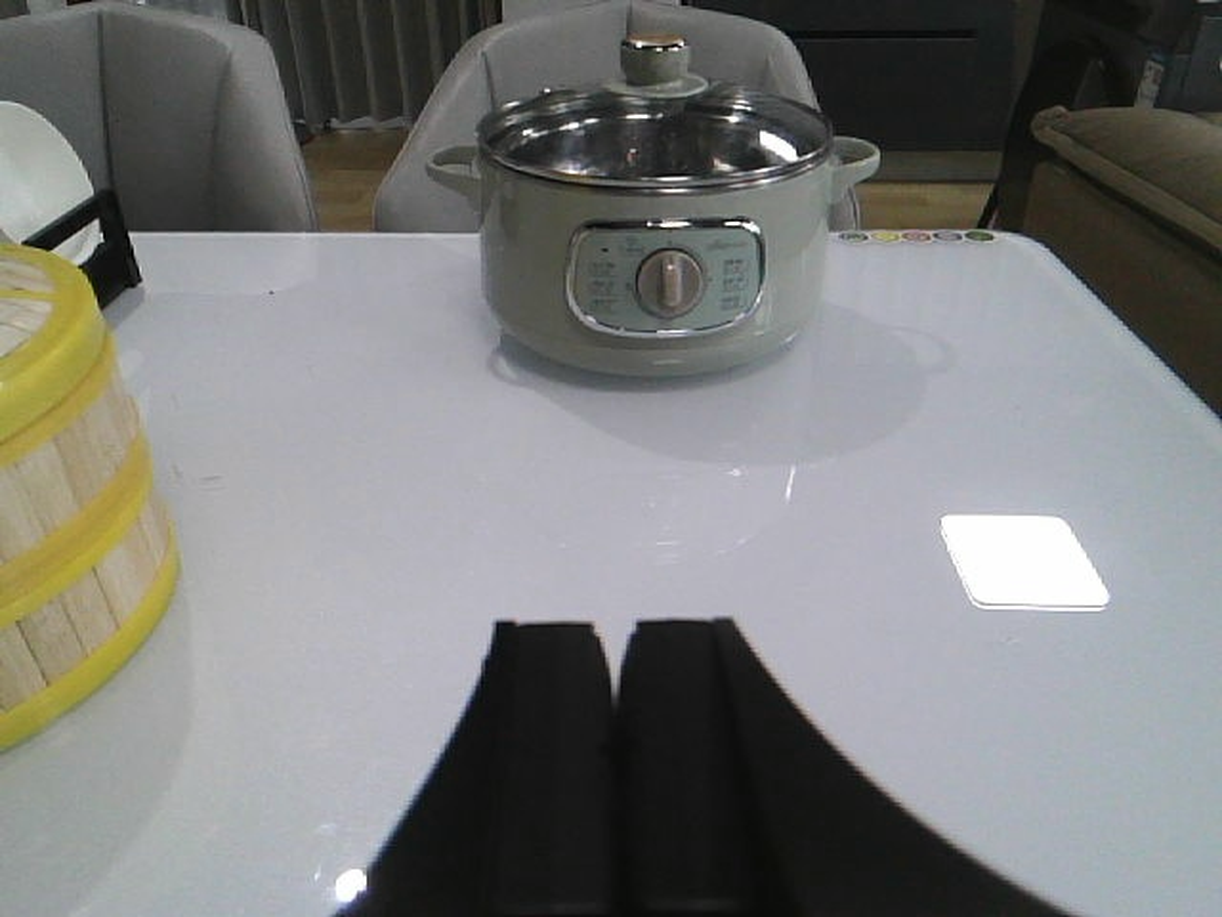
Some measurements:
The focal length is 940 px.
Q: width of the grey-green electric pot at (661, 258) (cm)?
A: It's about 25.8 cm across.
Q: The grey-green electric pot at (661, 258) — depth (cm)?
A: 55.2 cm or so.
